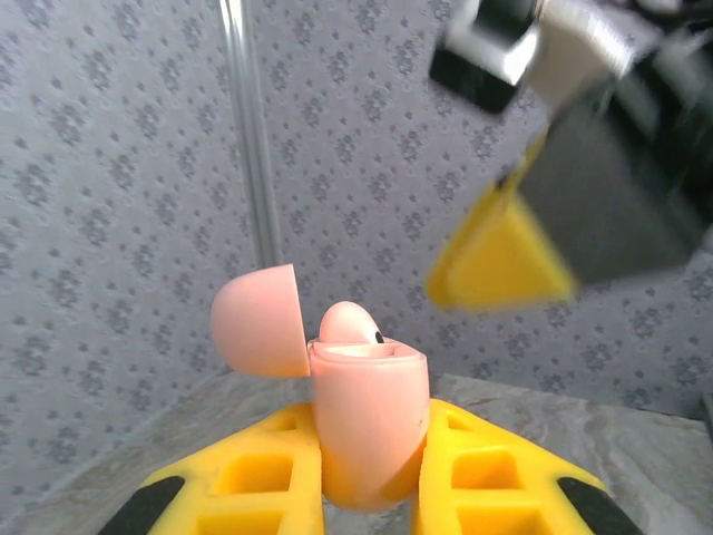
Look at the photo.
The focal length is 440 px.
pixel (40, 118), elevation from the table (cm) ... 43
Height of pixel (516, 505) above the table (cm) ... 34
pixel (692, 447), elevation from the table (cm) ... 0
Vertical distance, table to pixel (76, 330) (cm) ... 17
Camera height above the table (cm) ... 39
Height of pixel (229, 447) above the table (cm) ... 34
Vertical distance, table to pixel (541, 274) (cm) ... 35
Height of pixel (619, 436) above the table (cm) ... 0
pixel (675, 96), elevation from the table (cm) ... 40
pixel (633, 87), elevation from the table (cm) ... 40
